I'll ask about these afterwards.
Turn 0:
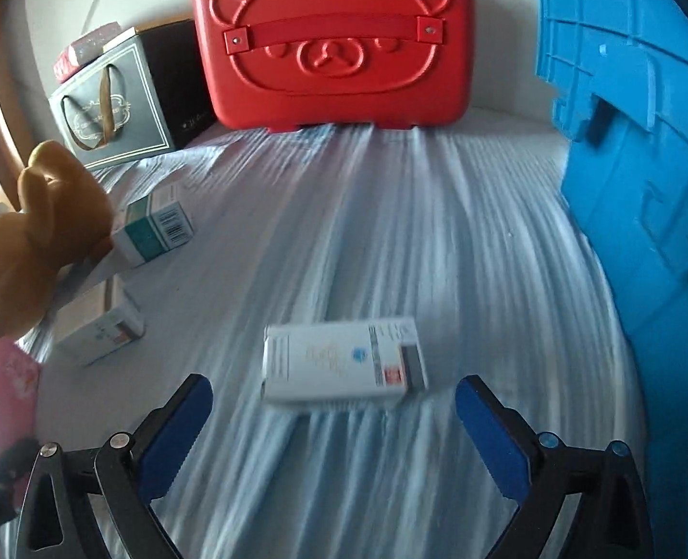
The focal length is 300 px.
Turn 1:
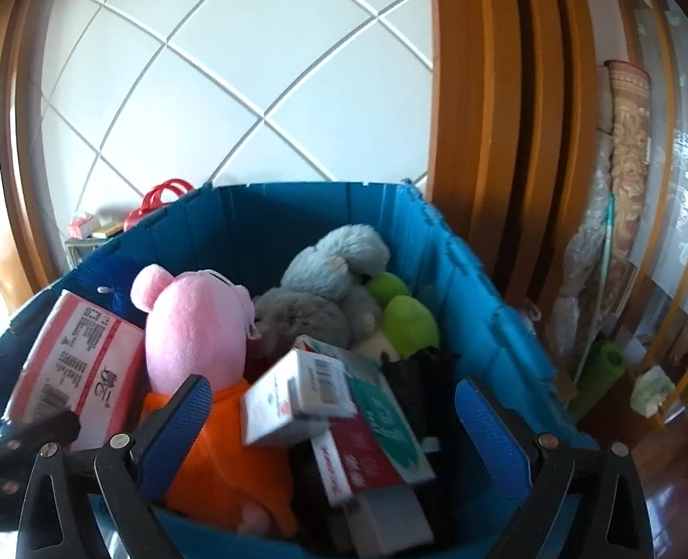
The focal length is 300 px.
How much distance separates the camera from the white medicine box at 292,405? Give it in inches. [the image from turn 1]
4.4 inches
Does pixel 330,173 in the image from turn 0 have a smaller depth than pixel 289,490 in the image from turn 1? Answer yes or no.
no
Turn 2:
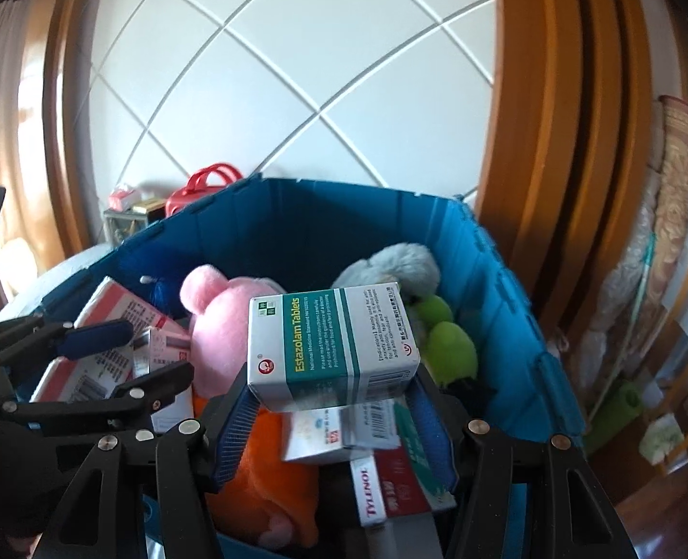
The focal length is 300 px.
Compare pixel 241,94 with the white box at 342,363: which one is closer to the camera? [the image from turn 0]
the white box at 342,363
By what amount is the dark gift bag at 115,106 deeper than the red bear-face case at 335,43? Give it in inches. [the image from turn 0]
1.5 inches
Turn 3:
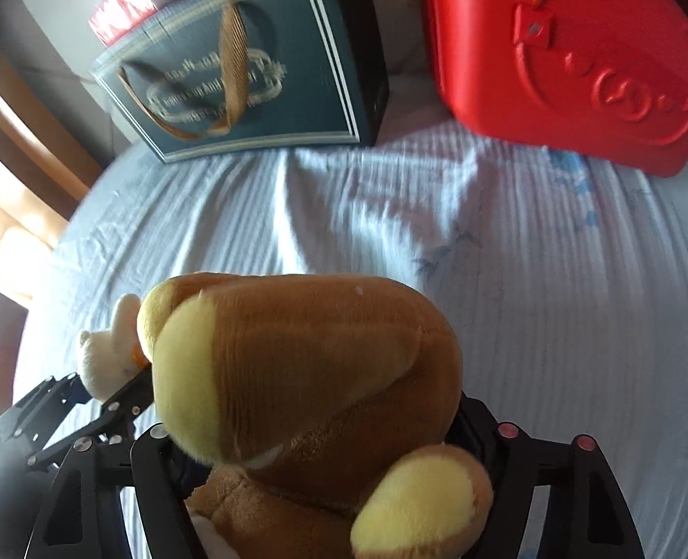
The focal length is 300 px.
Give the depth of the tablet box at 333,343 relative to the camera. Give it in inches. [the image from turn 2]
3.6 inches
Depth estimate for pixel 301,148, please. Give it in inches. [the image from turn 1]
27.7 inches
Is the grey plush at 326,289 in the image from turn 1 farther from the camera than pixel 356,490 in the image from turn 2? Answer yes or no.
yes
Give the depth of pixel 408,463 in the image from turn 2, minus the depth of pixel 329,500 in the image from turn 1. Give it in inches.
1.1 inches
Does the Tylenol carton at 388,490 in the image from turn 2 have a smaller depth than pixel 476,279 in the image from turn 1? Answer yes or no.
yes
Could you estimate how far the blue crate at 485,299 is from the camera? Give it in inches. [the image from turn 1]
7.0 inches
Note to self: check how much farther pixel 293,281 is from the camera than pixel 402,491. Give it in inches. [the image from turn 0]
2.7 inches
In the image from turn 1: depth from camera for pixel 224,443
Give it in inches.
4.9 inches
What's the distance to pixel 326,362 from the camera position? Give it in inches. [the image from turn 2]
3.5 inches
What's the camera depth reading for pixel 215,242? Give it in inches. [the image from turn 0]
7.4 inches
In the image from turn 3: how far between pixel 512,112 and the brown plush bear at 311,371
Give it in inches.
8.8 inches
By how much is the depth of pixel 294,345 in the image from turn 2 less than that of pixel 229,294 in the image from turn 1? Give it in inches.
2.8 inches
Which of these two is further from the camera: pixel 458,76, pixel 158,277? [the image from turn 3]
pixel 158,277
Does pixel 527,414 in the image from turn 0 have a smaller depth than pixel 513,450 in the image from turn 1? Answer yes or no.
no
